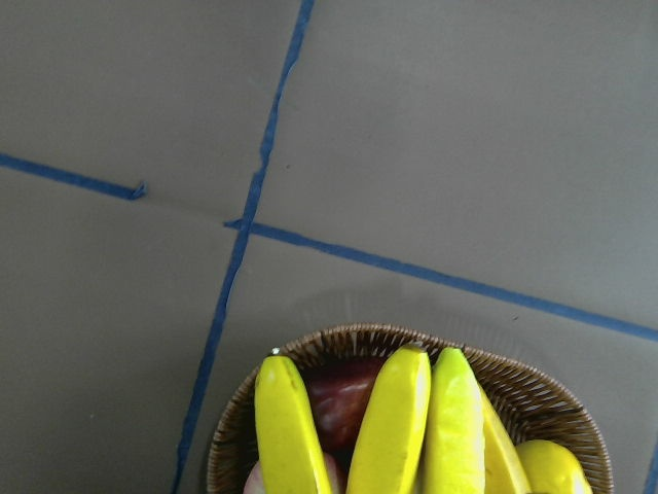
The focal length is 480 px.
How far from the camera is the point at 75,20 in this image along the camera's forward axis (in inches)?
15.14

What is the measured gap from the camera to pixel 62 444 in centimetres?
38.3

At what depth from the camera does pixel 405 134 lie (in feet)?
1.33

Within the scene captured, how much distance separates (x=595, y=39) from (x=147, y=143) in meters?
0.40

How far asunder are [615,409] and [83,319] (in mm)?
460

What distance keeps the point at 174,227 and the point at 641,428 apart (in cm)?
44.2

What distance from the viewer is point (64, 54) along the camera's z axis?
38.4 cm

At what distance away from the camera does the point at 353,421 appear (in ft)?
1.10

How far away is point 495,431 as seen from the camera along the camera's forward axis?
332 mm

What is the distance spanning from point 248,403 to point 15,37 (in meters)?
0.35

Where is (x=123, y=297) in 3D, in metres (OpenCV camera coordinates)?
(-0.168, 0.043, 0.387)

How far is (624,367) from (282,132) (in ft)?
1.19

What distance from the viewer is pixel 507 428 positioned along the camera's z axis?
402 mm

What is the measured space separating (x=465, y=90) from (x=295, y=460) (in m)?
0.32

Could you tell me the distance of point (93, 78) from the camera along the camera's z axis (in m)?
0.39

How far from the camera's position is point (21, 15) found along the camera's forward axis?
1.251ft

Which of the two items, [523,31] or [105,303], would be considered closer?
[105,303]

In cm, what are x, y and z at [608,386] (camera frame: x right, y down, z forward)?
(24.5, 12.4, 41.7)

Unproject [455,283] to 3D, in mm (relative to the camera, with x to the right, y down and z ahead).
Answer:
(108, 33, 407)

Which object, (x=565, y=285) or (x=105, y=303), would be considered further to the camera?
(x=565, y=285)

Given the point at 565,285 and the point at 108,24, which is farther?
the point at 565,285
